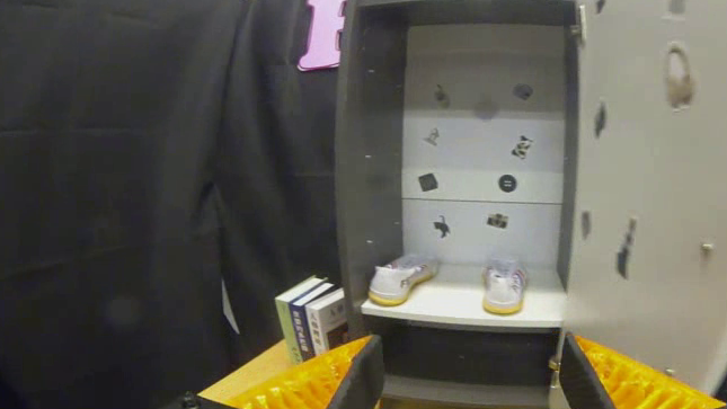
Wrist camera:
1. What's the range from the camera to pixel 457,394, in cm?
54.2 centimetres
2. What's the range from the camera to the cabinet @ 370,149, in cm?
63.3 centimetres
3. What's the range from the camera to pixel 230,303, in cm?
117.5 centimetres
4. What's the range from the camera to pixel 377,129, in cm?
65.3 centimetres
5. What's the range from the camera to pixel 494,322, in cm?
50.3 centimetres
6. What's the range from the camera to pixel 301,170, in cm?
102.5 centimetres
